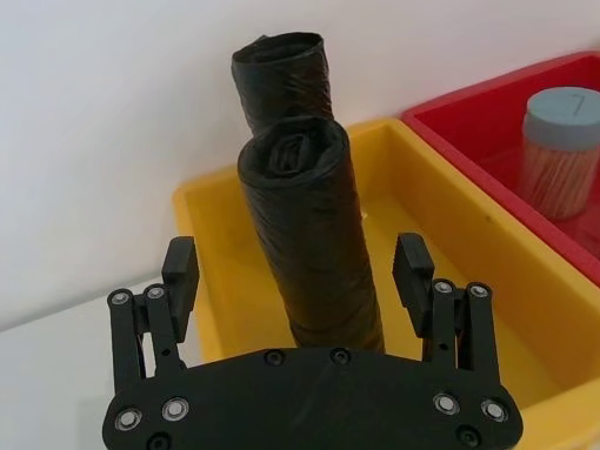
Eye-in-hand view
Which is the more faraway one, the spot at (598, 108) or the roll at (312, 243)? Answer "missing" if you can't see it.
The spot at (598, 108)
